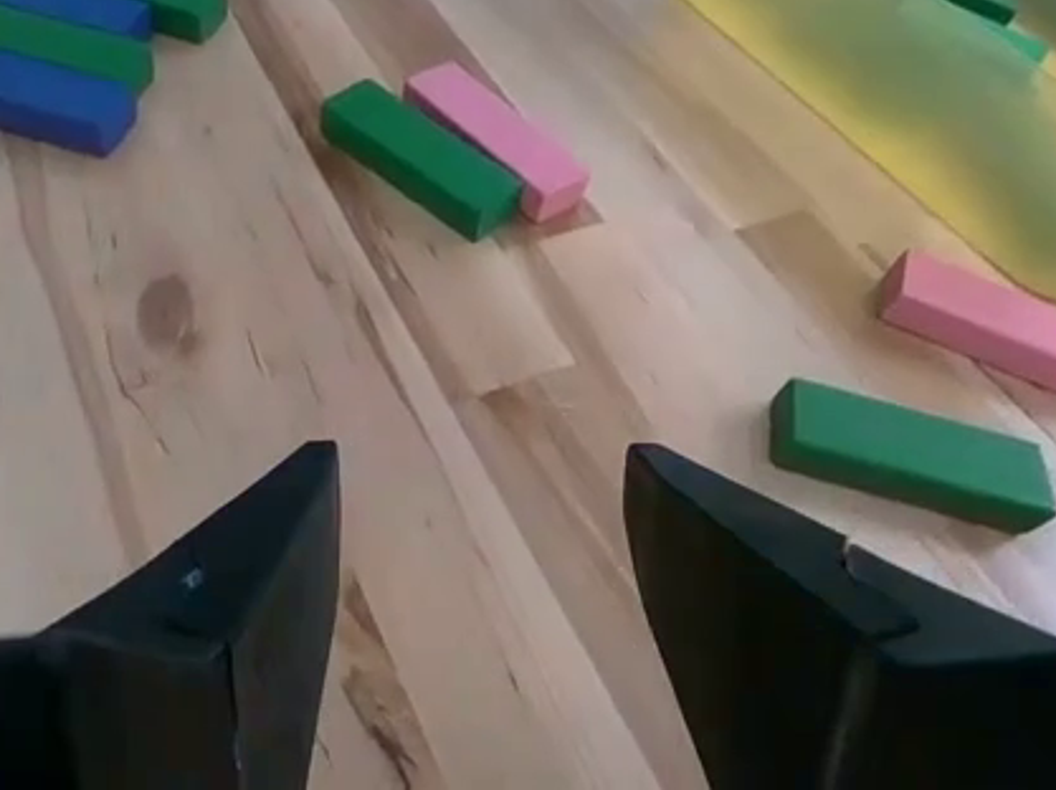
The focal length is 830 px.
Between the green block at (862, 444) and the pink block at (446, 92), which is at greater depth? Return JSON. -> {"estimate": "pink block"}
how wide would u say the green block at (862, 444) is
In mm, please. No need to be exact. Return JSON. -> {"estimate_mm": 26}
